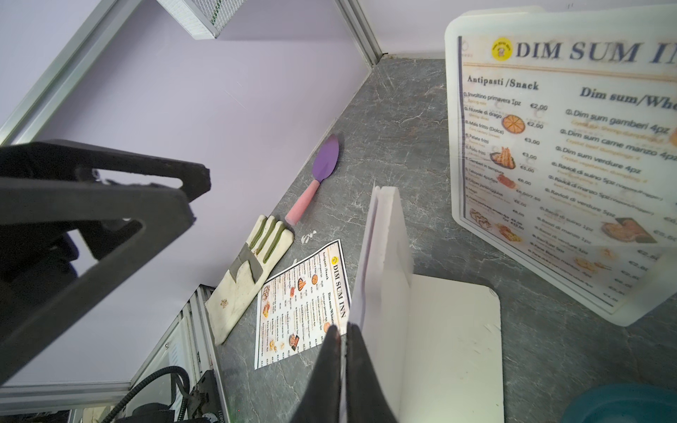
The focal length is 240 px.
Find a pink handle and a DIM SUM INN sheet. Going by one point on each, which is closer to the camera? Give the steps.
Pink handle: pixel (292, 218), depth ≈ 46.3 cm
DIM SUM INN sheet: pixel (304, 297), depth ≈ 40.3 cm
Comparison: 40.3 < 46.3
Closer: DIM SUM INN sheet
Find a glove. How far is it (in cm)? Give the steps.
Location: (271, 238)
Opposite edges: (212, 331), (280, 221)
Apparent size = √((280 - 212)² + (331 - 221)²) = 129 px
True size ≈ 25.7 cm
Depth = focal length · true size / apparent size = 240 · 25.7 / 129 = 47.8 cm
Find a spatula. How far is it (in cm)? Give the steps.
Location: (328, 154)
Opposite edges: (293, 225), (337, 138)
Apparent size = √((337 - 293)² + (225 - 138)²) = 97 px
True size ≈ 20.3 cm
Depth = focal length · true size / apparent size = 240 · 20.3 / 97 = 50.2 cm
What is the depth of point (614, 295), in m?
0.186
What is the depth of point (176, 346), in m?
0.547
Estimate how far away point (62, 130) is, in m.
0.373
